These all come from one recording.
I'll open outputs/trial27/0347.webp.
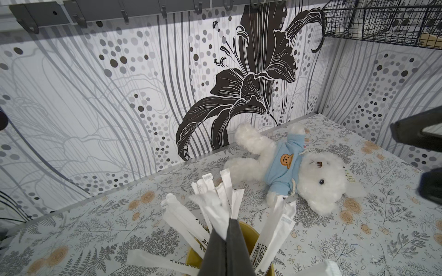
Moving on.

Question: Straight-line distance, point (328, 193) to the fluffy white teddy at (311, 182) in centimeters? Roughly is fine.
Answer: 4 centimeters

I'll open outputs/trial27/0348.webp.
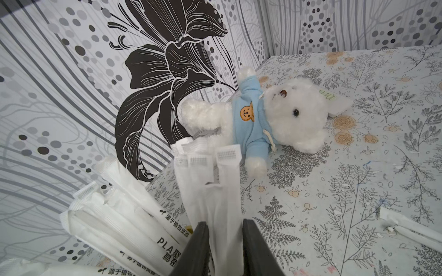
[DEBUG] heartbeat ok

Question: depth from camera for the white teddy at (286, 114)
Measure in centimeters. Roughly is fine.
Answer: 27 centimeters

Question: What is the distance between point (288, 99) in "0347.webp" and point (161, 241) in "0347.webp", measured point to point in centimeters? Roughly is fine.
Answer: 64 centimeters

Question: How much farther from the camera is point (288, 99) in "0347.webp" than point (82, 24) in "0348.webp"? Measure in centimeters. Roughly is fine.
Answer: 35 centimeters

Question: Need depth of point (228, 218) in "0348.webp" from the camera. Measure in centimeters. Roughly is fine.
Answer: 9 centimeters

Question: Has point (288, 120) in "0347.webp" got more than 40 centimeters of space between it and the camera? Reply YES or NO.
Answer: YES

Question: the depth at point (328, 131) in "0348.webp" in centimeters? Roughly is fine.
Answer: 32 centimeters

